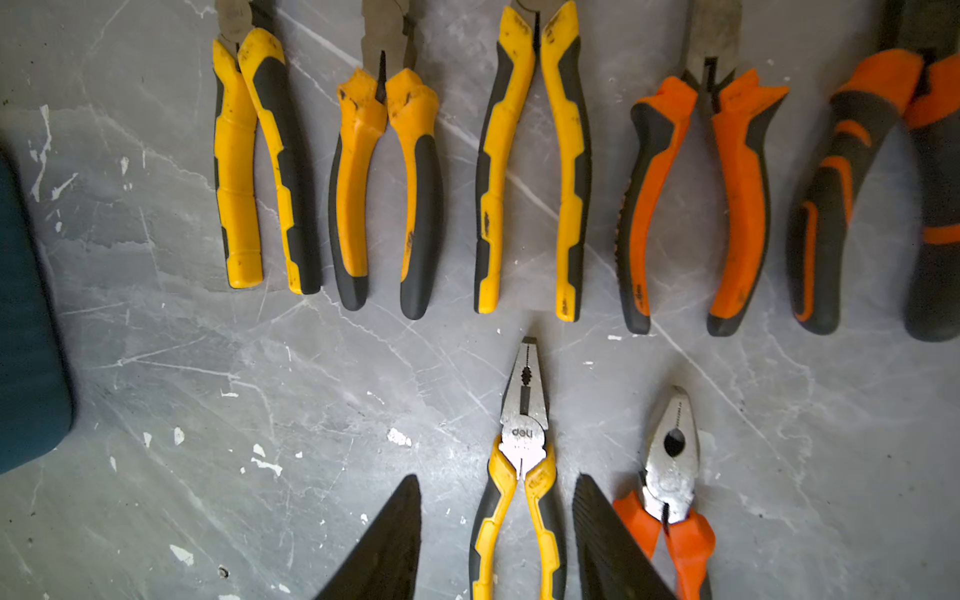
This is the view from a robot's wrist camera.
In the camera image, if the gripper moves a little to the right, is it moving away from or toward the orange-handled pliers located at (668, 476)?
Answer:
toward
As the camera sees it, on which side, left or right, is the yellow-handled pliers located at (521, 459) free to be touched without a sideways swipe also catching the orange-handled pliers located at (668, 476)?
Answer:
left
